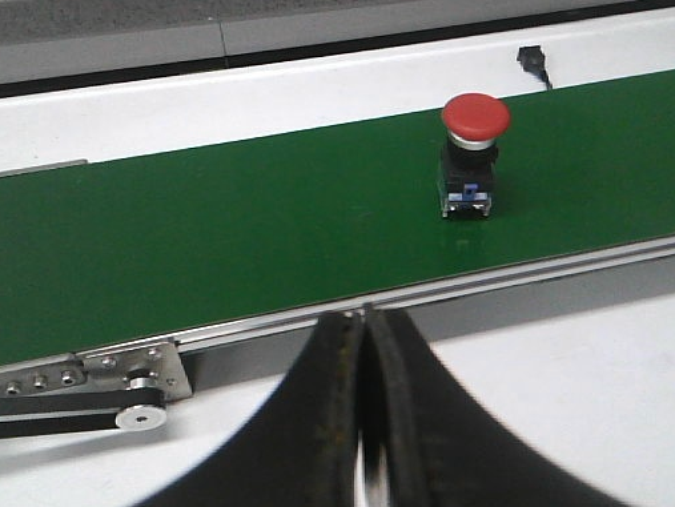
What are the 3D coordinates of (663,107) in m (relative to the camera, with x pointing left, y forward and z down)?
(-0.236, 0.462, -0.106)

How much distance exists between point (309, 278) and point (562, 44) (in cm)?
40.7

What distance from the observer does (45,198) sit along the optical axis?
1.431 feet

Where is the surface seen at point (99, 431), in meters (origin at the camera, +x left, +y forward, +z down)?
(0.143, 0.411, 0.107)

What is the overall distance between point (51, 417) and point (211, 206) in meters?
0.15

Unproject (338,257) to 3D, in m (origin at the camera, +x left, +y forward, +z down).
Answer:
(-0.001, 0.398, 0.002)

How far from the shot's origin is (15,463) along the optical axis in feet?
1.32

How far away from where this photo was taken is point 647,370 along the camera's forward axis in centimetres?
41.9

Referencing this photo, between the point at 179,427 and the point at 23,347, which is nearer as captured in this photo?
the point at 23,347

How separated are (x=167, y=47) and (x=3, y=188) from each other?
0.746 feet

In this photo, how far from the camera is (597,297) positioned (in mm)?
453

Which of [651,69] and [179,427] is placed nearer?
[179,427]

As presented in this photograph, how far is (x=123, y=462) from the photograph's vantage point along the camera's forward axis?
399 millimetres

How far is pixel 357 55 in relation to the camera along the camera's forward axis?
63.4 centimetres

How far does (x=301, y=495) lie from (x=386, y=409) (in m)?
0.02

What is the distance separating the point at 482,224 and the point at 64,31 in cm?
40.8

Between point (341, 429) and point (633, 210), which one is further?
point (633, 210)

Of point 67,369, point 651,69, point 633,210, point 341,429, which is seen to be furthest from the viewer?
point 651,69

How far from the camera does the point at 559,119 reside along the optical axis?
1.510 ft

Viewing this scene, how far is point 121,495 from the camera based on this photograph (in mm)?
389

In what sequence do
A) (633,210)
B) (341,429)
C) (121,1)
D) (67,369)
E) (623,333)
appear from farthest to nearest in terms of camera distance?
(121,1) → (623,333) → (633,210) → (67,369) → (341,429)

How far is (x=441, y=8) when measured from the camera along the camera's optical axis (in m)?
0.62

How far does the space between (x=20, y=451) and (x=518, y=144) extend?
1.214ft
